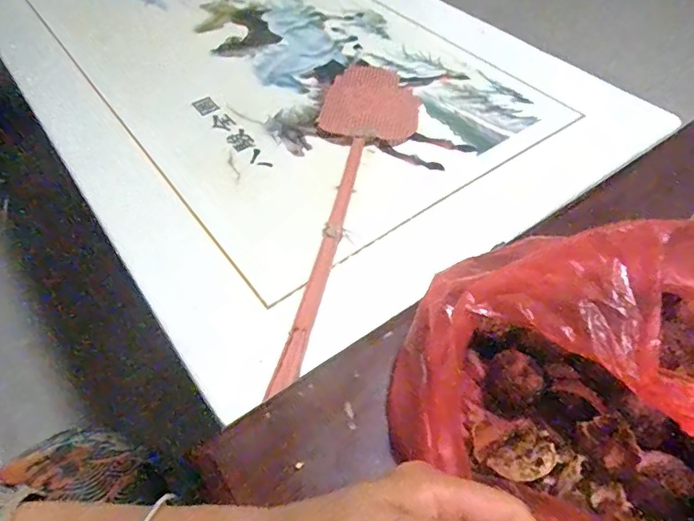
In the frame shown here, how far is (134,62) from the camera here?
2.290 feet

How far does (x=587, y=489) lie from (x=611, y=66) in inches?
65.15

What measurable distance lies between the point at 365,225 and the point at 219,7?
54.5 centimetres

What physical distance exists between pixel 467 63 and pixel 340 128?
235mm

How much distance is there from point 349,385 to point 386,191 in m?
0.268

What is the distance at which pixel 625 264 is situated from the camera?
21.9 cm

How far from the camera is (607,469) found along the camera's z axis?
0.269 meters

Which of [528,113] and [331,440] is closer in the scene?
[331,440]

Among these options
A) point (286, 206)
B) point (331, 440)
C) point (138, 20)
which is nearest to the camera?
point (331, 440)

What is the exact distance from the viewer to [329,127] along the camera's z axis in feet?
1.984

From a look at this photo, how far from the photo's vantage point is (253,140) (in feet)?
1.965

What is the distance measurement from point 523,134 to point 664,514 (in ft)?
1.438

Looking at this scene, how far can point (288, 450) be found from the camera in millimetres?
301

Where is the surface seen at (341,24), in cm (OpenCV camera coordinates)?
(-0.8, -36.8, 77.0)

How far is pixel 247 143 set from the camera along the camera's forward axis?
1.963ft

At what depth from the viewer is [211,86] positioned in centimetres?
66.9

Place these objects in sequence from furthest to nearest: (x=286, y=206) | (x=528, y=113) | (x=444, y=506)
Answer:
1. (x=528, y=113)
2. (x=286, y=206)
3. (x=444, y=506)

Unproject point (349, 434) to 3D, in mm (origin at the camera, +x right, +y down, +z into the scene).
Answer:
(1, 109, 307)

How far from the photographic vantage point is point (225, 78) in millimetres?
685

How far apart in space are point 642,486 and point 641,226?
0.141 m

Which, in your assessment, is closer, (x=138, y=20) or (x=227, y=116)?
(x=227, y=116)

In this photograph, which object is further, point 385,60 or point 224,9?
point 224,9

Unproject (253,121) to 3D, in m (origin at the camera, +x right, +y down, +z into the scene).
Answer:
(-0.118, -0.176, 0.622)
